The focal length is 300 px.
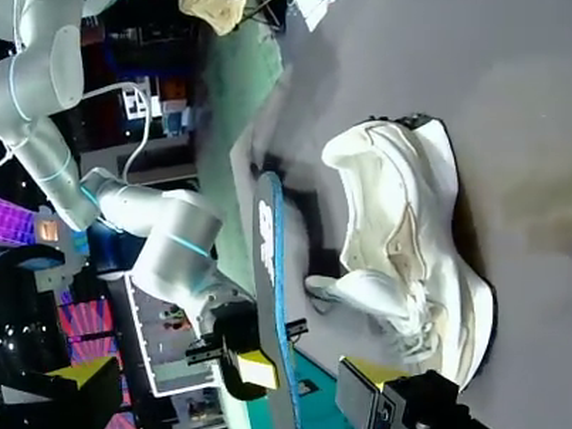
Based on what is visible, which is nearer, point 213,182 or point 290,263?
point 290,263

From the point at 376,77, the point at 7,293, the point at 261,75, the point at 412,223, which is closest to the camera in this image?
the point at 412,223

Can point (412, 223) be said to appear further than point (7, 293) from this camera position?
No

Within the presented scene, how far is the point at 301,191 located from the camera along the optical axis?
22.82 inches

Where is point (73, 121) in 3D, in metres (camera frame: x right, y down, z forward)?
(-4.242, -2.099, 4.854)

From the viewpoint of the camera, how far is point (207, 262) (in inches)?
17.49

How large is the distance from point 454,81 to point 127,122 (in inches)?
256.81

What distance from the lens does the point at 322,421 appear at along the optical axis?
412mm

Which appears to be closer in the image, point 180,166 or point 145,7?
point 145,7

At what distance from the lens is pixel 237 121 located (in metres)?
3.279

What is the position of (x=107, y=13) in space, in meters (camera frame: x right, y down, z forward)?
(-2.610, -3.357, 3.360)

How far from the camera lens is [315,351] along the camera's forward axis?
60.7 cm

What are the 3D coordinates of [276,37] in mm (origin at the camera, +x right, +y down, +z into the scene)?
(-27, -1408, 2094)

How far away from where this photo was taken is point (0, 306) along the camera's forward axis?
11.764ft

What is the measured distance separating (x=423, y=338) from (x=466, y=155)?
0.172m

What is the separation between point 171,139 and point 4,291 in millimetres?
4797

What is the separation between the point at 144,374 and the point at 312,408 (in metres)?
7.069

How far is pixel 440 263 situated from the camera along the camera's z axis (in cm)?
22.2

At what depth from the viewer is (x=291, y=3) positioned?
1.763 meters

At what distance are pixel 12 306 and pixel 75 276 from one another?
172.1 cm

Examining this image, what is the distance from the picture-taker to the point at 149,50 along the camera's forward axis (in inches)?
170.47

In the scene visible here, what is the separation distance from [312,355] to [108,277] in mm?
6622

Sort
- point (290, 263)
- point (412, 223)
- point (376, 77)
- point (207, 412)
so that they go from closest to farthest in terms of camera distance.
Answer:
point (412, 223) → point (376, 77) → point (290, 263) → point (207, 412)
